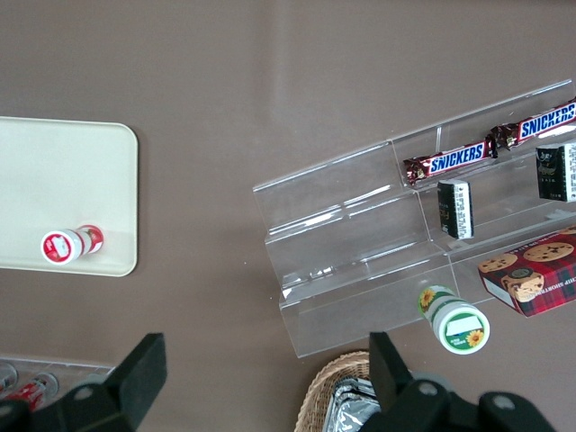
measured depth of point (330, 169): 57.4 cm
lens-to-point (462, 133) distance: 56.2 cm
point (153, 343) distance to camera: 13.1 cm
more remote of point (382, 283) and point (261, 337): Point (261, 337)
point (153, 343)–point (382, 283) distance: 45.5 cm
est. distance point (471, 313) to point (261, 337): 38.5 cm
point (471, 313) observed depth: 33.8 cm
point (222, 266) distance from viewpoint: 61.0 cm
